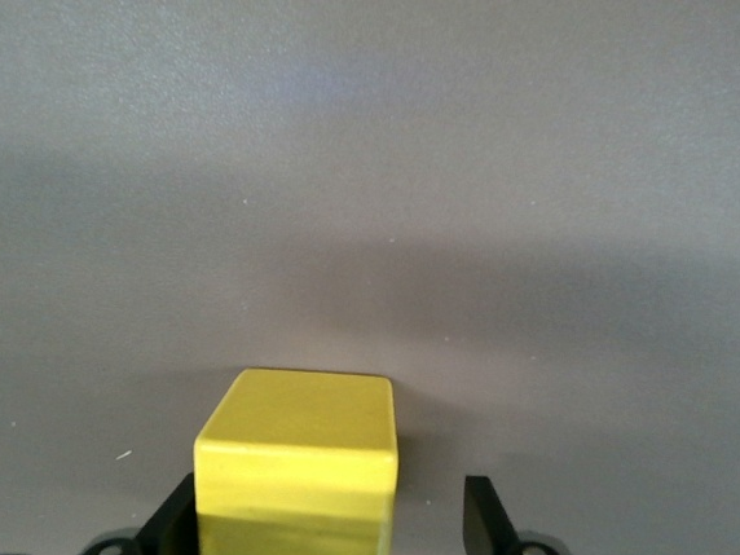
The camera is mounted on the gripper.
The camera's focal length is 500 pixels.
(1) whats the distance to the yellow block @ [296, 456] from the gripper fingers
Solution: Around 4.8 cm, I'd say.
